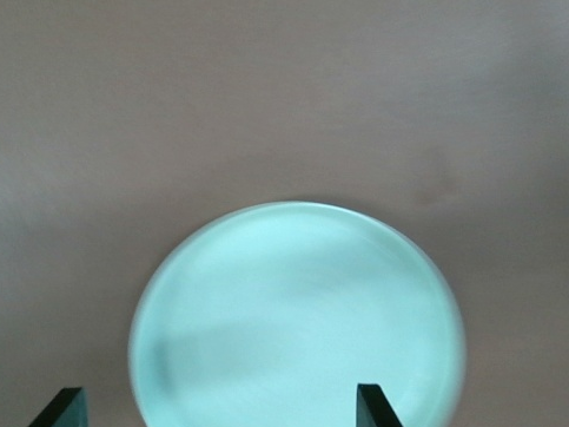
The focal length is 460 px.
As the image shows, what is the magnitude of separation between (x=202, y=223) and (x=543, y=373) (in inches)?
8.92

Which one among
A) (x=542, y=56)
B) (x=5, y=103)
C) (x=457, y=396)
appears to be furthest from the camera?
(x=457, y=396)

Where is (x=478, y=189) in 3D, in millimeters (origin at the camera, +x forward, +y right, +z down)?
(268, 110, -14)

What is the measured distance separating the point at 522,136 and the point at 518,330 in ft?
0.378

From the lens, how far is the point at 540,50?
261 mm

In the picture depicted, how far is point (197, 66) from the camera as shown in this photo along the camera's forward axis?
24.5 cm

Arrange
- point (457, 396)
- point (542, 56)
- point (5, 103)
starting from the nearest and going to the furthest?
1. point (5, 103)
2. point (542, 56)
3. point (457, 396)

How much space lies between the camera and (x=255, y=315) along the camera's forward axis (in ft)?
0.869

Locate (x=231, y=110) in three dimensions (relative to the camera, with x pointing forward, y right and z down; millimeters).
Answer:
(250, -29, -56)

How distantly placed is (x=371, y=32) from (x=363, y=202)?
0.092m

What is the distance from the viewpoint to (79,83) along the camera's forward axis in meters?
0.241

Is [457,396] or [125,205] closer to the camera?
[125,205]

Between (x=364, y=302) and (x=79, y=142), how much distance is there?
18.5 centimetres

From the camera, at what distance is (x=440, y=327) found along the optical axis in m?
0.271

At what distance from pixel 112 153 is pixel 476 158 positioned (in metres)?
0.204

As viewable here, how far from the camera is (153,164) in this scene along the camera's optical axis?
0.250 m

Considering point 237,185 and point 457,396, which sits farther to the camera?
point 457,396

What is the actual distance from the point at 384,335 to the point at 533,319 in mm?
91

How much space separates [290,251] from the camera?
26.1 centimetres

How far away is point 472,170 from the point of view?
26.6 cm

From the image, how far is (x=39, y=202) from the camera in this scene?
24.7 centimetres

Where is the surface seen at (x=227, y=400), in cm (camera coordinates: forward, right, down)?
(27.0, -3.4, 11.2)
